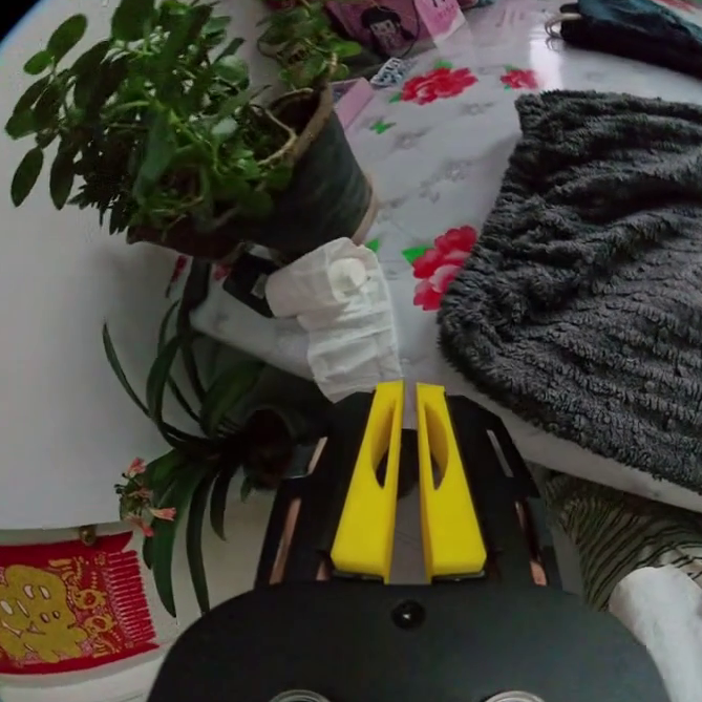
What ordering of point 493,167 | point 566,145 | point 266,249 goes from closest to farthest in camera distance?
point 566,145
point 493,167
point 266,249

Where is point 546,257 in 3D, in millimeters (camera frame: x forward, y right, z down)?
(198, 152, -81)

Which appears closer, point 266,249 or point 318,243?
point 318,243

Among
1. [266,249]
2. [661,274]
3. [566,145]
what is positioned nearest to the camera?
[661,274]

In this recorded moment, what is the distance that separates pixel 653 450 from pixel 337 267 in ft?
1.117

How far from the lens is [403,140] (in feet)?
1.202

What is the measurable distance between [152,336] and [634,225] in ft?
2.575

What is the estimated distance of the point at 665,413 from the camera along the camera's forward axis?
5.11 inches

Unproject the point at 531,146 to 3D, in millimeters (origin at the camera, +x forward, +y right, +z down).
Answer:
(214, 161, -208)

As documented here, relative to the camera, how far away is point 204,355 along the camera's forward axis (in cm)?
63.2

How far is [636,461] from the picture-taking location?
0.445 ft

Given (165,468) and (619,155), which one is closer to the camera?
(619,155)

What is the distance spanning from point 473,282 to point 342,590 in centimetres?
23.4

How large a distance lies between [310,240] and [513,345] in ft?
0.781

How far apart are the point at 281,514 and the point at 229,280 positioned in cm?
48.0

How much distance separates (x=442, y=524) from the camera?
0.061 metres

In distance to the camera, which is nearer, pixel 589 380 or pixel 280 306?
pixel 589 380

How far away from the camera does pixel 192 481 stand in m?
0.538

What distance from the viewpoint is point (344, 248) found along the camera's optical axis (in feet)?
1.040

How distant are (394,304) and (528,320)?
14.0 centimetres

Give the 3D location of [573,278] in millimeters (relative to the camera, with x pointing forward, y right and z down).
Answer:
(178, 163, -61)

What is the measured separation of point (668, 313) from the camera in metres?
0.133

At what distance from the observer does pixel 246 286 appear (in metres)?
0.446
